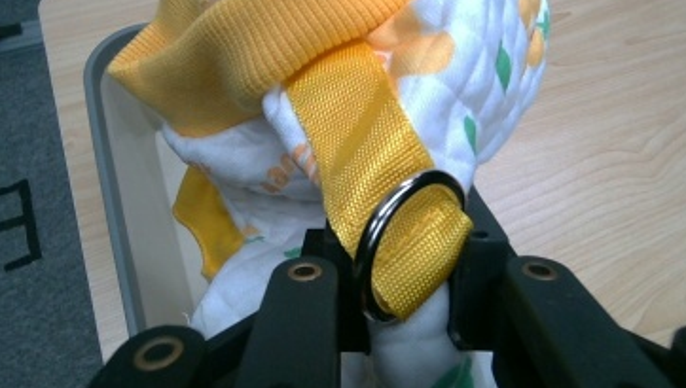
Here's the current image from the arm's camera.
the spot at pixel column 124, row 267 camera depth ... 206 mm
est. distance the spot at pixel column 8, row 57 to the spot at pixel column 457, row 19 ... 1327 mm
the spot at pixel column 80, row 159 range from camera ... 320 mm
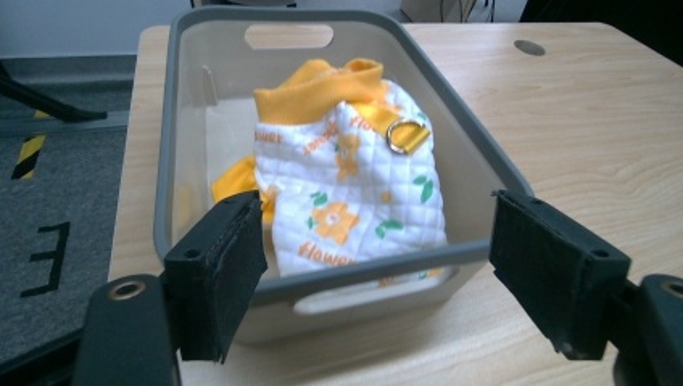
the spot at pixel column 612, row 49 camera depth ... 573 mm
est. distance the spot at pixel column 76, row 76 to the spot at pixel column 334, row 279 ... 1548 mm
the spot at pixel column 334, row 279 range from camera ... 147 mm
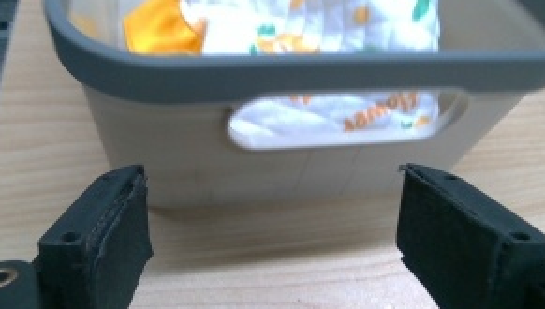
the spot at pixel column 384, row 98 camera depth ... 162 mm
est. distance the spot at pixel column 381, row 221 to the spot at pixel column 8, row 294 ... 168 mm
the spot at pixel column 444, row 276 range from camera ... 87 mm
